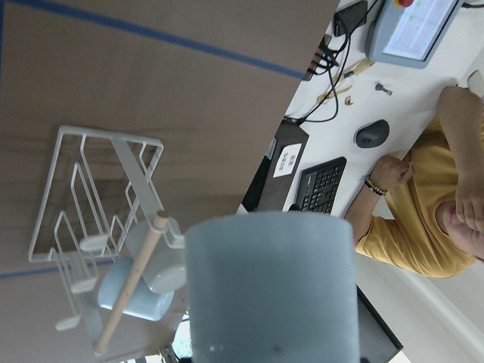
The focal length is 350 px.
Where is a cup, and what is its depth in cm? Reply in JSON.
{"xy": [271, 287], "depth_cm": 11.2}
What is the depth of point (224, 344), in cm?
11.4
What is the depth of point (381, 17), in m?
0.660
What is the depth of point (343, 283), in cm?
12.3
